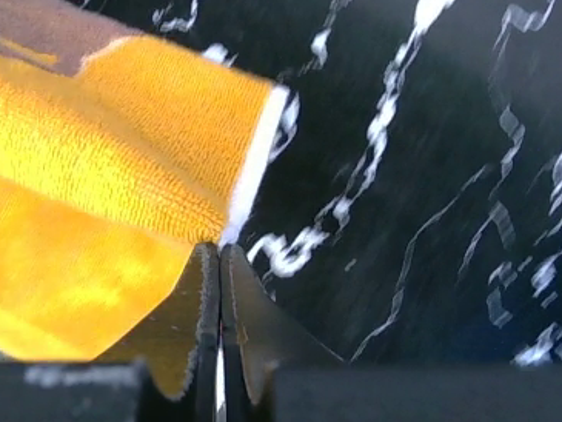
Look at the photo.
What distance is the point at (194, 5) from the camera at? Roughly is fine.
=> around 26 cm
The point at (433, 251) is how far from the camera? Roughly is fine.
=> around 26 cm
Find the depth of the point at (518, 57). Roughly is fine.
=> around 27 cm
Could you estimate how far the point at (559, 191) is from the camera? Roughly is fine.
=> around 26 cm
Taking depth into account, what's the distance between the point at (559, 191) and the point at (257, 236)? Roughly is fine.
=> around 13 cm
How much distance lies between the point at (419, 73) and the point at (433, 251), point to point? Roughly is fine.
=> around 8 cm
